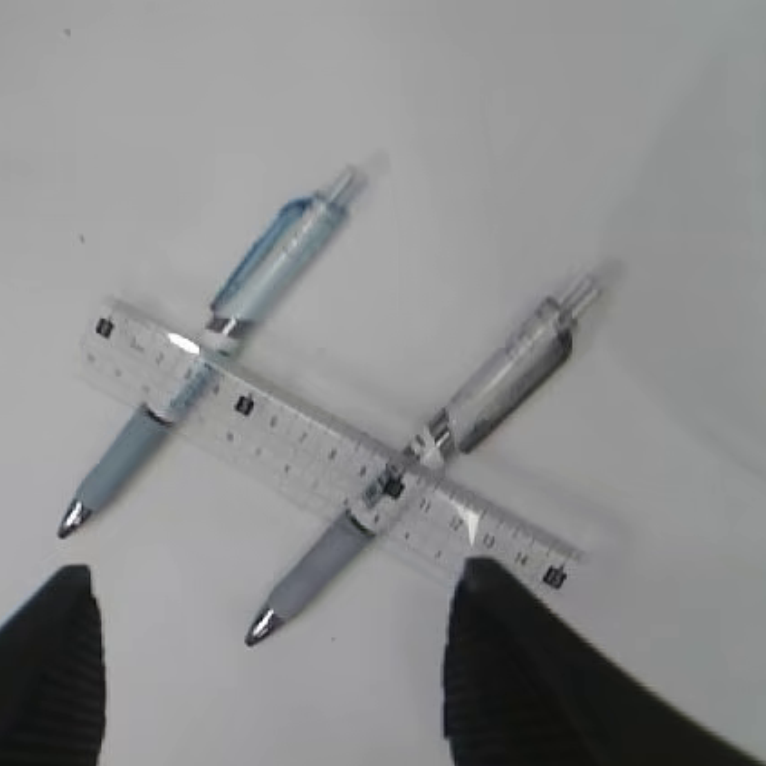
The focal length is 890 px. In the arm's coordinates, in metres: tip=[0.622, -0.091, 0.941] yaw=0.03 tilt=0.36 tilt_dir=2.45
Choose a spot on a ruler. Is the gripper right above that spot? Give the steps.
Ruler: pixel (267, 433)
Where the gripper would land: (395, 395)
Offset right in the picture ≈ -0.036 m
Offset up in the picture ≈ -0.012 m
Picture right, in the arm's axes = (cos(yaw), sin(yaw)) = (cos(0.03), sin(0.03)) = (1.000, 0.030)
Picture up, in the arm's axes = (-sin(yaw), cos(yaw)) = (-0.030, 1.000)
Move = offset right × picture right + offset up × picture up = -0.036 × (1.000, 0.030) + (-0.012) × (-0.030, 1.000) = (-0.036, -0.013) m
New position = tip + move = (0.622, -0.091) + (-0.036, -0.013) = (0.586, -0.104) m
Distance to move = √((-0.036)² + (-0.013)²) = 0.038 m
Lined up (within 0.02 m)? 0.038 ≥ 0.02, so no
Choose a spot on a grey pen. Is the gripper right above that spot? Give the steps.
Grey pen: pixel (536, 348)
Where the gripper would land: (395, 395)
Offset right in the picture ≈ 0.038 m
Offset up in the picture ≈ 0.016 m
Picture right, in the arm's axes = (cos(yaw), sin(yaw)) = (cos(0.03), sin(0.03)) = (1.000, 0.030)
Picture up, in the arm's axes = (-sin(yaw), cos(yaw)) = (-0.030, 1.000)
Move = offset right × picture right + offset up × picture up = 0.038 × (1.000, 0.030) + 0.016 × (-0.030, 1.000) = (0.038, 0.017) m
New position = tip + move = (0.622, -0.091) + (0.038, 0.017) = (0.660, -0.074) m
Distance to move = √(0.038² + 0.017²) = 0.042 m
Lined up (within 0.02 m)? 0.042 ≥ 0.02, so no
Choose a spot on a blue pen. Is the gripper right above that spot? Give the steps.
Blue pen: pixel (306, 221)
Where the gripper would land: (395, 395)
Offset right in the picture ≈ -0.026 m
Offset up in the picture ≈ 0.050 m
Picture right, in the arm's axes = (cos(yaw), sin(yaw)) = (cos(0.03), sin(0.03)) = (1.000, 0.030)
Picture up, in the arm's axes = (-sin(yaw), cos(yaw)) = (-0.030, 1.000)
Move = offset right × picture right + offset up × picture up = -0.026 × (1.000, 0.030) + 0.050 × (-0.030, 1.000) = (-0.028, 0.049) m
New position = tip + move = (0.622, -0.091) + (-0.028, 0.049) = (0.594, -0.042) m
Distance to move = √((-0.028)² + 0.049²) = 0.056 m
Lined up (within 0.02 m)? 0.056 ≥ 0.02, so no
